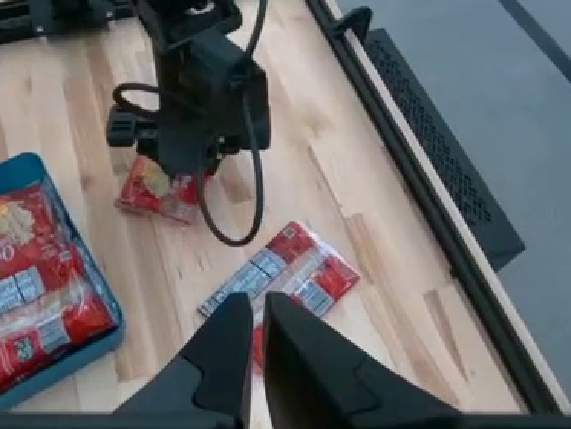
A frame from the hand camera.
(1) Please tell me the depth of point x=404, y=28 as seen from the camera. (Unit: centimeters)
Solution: 215.6 centimeters
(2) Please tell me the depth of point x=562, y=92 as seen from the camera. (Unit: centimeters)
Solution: 200.8 centimeters
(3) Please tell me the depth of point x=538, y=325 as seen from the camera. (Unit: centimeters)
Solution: 147.6 centimeters
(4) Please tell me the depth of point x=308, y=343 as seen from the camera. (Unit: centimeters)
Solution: 7.9 centimeters
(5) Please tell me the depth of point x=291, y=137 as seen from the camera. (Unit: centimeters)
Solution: 69.4 centimeters
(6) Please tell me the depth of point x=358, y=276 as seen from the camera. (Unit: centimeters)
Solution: 59.0 centimeters
